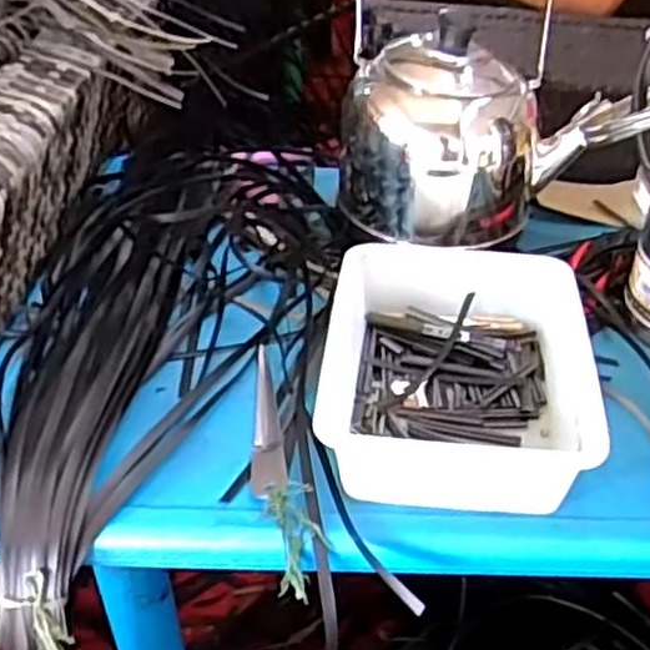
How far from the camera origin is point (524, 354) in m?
0.74

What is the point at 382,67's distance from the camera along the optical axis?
856 mm

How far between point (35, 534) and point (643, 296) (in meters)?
0.57

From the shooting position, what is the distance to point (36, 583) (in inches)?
22.46

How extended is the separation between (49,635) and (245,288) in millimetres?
368

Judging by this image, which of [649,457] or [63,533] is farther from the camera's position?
[649,457]

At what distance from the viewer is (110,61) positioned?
0.88 m

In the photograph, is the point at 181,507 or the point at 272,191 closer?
the point at 181,507

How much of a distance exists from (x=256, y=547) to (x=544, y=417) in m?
0.27

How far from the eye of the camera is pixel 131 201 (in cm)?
92.3

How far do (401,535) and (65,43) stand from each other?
589 mm

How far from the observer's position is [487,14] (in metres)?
1.22

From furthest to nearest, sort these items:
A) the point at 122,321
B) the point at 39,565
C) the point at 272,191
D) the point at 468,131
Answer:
the point at 272,191, the point at 468,131, the point at 122,321, the point at 39,565

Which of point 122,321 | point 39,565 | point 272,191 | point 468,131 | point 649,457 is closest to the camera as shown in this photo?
point 39,565

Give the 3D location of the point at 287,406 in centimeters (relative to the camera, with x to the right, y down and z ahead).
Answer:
(-3.0, 6.8, 68.7)

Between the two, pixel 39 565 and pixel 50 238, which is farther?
pixel 50 238

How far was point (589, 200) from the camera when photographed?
1.01m

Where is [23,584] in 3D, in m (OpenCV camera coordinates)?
(-0.201, 0.175, 0.570)

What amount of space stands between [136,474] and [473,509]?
9.99 inches

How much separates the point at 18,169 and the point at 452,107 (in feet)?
1.35

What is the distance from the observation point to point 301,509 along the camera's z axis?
0.59 m

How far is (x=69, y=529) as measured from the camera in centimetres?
58.6

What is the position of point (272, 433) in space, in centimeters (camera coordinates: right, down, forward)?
(-4.0, 8.7, 66.1)
